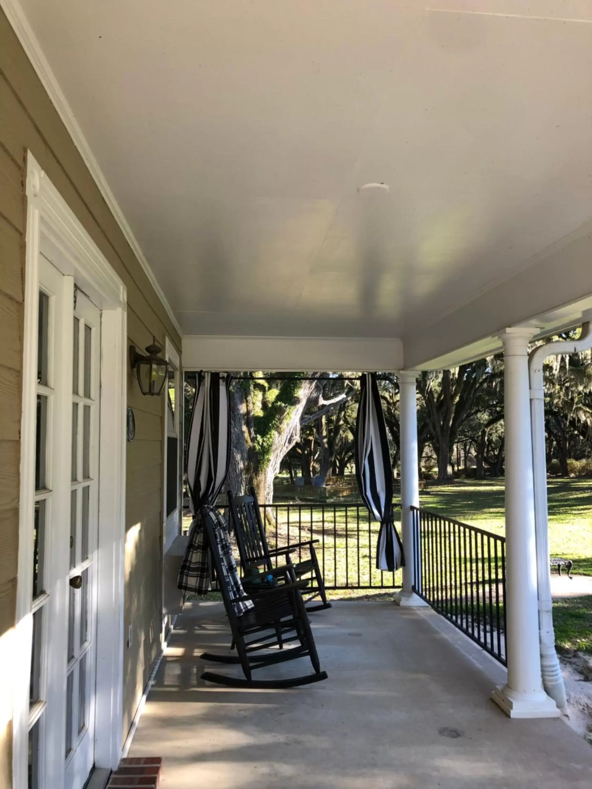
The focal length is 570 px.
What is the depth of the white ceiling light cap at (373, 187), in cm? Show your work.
Edges: (358, 188), (389, 189)
True size ≈ 10.8 cm
Size in pixels = √((389 − 358)² + (189 − 188)²) = 31 px
Depth = focal length × true size / size in pixels = 570 × 10.8 / 31 = 198.6 cm
